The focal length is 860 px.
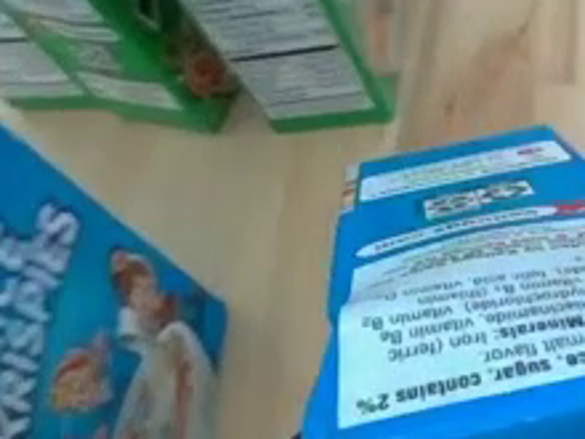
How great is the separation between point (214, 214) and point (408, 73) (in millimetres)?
81

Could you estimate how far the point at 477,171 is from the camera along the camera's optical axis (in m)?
0.125

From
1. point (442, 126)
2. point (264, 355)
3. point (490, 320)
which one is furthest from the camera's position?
point (442, 126)

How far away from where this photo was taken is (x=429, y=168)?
5.16 inches

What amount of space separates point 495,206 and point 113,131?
0.239m

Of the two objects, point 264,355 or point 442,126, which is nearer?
point 264,355

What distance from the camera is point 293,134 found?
30.0 cm

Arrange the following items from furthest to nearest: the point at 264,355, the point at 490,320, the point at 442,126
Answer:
the point at 442,126, the point at 264,355, the point at 490,320

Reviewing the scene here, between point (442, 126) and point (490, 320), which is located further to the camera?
point (442, 126)

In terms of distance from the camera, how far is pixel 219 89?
0.307m

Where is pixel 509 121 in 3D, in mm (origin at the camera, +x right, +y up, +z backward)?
(116, 53, -452)

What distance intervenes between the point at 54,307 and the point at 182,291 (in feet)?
0.178

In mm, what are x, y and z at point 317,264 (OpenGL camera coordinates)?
(9, -14, -271)

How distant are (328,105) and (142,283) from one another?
0.088m

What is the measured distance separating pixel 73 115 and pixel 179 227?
7.4 centimetres

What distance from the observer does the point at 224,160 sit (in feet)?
1.001

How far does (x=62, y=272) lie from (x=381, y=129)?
0.404 feet

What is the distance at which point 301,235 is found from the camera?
10.97 inches

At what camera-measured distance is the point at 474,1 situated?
50.2 centimetres

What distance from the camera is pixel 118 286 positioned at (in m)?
0.224

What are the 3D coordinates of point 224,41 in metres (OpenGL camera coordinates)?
(-0.018, 0.051, -0.261)

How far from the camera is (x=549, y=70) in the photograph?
0.459 m
